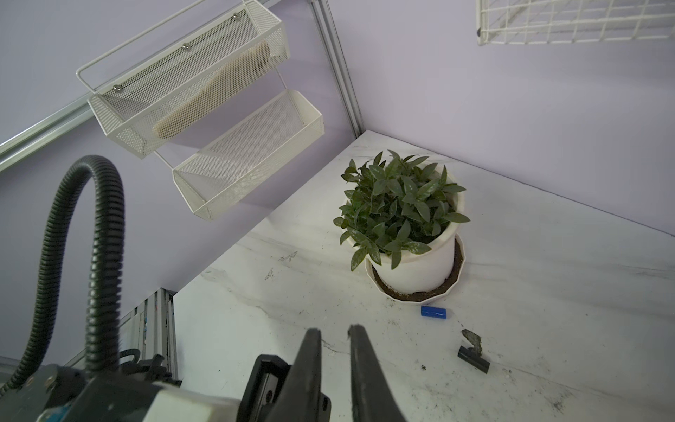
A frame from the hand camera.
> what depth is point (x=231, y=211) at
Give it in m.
0.663 meters
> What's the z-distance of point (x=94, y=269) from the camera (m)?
0.086 meters
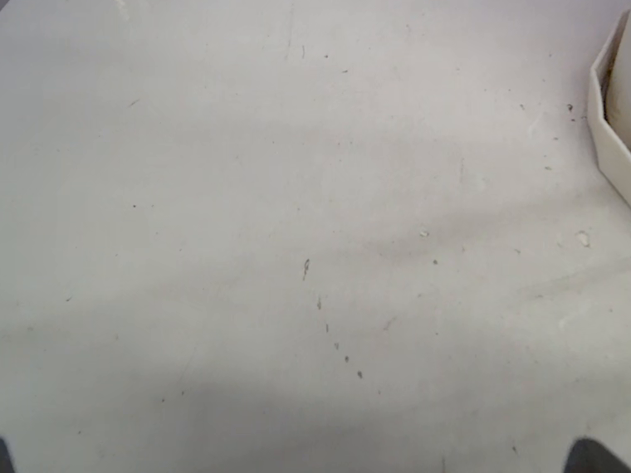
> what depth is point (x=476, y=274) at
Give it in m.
0.195 meters
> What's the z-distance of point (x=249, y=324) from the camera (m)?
0.191 meters
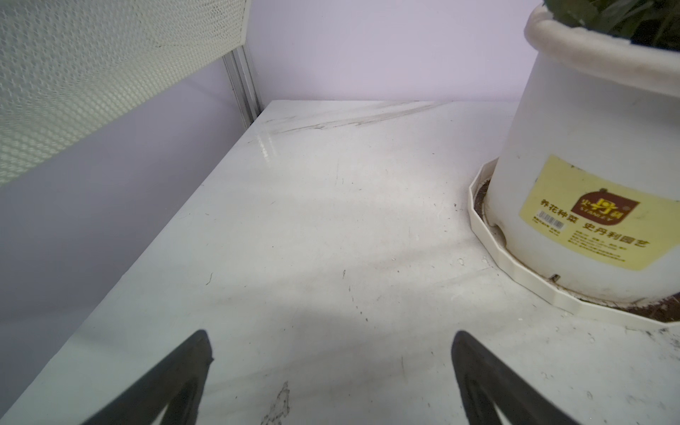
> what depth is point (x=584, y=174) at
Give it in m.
0.125 meters
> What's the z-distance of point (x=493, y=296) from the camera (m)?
0.176 meters
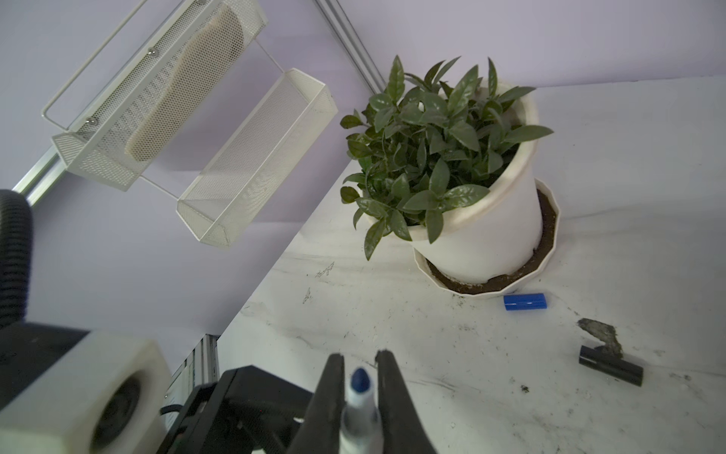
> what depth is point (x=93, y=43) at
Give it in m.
0.385 meters
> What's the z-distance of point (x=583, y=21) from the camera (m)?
0.289 meters
